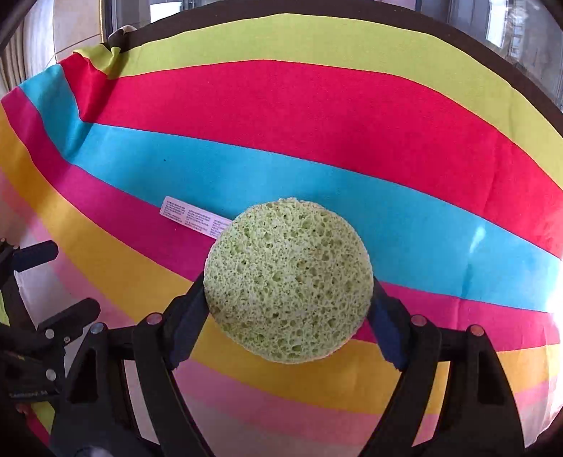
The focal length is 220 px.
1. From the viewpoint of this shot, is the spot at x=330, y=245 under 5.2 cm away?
no
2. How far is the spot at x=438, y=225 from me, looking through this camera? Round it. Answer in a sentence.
The distance between the lens and the spot at x=438, y=225 is 13 cm.
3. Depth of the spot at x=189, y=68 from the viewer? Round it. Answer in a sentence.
The spot at x=189, y=68 has a depth from the camera of 16 cm.
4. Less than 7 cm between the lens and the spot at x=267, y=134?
no
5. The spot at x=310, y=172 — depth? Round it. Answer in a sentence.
The camera sees the spot at x=310, y=172 at a depth of 14 cm.
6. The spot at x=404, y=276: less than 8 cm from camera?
no
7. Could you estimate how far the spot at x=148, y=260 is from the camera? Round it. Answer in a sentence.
From where the picture was taken, the spot at x=148, y=260 is about 14 cm away.
